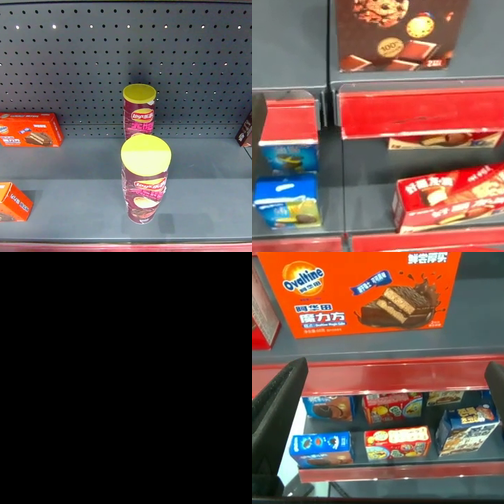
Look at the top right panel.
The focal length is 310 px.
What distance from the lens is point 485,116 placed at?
26.5cm

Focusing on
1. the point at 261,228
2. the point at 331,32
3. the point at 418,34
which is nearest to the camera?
the point at 418,34

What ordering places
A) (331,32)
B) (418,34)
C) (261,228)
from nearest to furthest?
1. (418,34)
2. (331,32)
3. (261,228)

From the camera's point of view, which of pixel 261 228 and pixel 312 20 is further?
pixel 261 228

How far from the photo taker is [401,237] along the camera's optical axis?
0.600m

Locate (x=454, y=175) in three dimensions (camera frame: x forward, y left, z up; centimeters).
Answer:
(54.0, -13.0, -8.3)

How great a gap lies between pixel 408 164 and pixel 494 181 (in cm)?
19.3

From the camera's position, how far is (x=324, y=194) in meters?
0.631

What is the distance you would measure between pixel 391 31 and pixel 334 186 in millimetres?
472

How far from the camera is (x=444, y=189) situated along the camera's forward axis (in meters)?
0.525

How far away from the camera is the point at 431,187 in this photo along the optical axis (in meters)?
0.527

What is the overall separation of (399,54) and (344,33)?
0.047 metres

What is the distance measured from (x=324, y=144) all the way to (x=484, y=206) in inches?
13.68

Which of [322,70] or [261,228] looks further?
[261,228]

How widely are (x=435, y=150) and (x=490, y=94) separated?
445 millimetres

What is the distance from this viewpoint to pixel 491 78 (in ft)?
0.839

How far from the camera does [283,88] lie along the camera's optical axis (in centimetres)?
24.4

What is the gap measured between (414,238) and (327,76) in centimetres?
44.7

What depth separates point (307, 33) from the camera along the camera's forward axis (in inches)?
11.09

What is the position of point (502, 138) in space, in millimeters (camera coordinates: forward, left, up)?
(687, -269, -25)

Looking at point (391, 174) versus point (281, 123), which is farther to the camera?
point (391, 174)

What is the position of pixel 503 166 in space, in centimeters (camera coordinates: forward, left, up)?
(54.7, -21.5, -6.9)

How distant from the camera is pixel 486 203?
1.795ft
